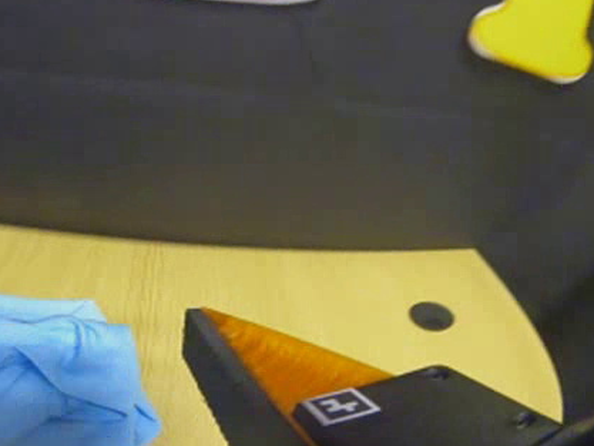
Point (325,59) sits 31 centimeters from the camera.
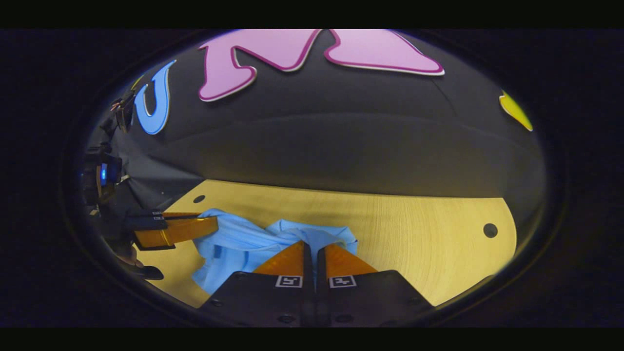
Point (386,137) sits 19 centimeters from the camera.
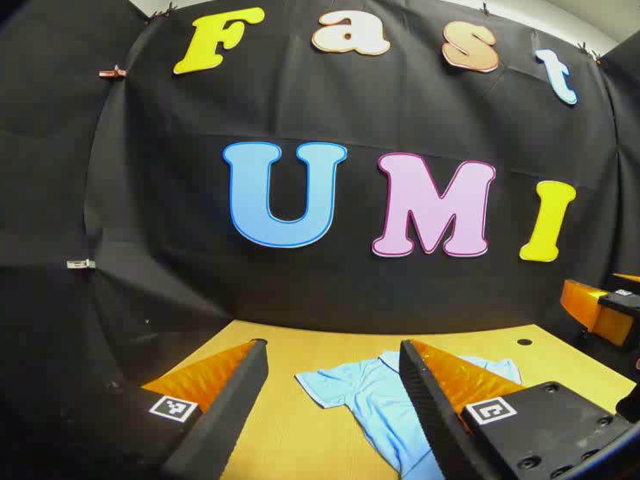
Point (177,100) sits 67 centimeters from the camera.
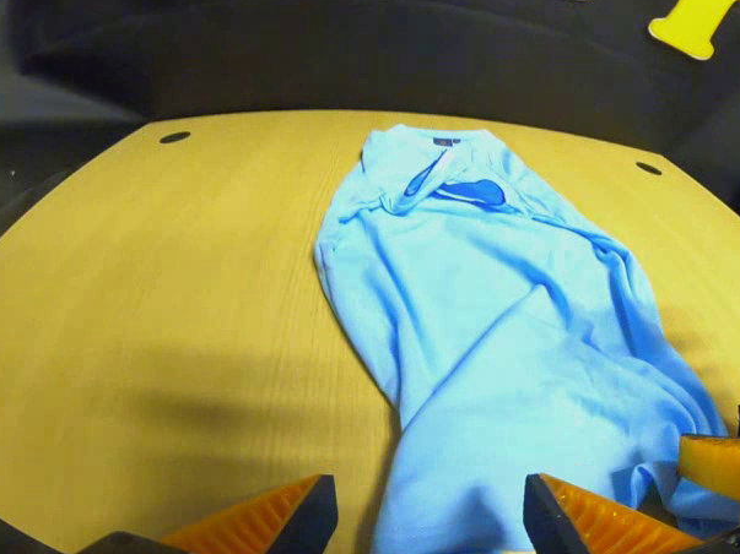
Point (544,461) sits 17 centimeters from the camera.
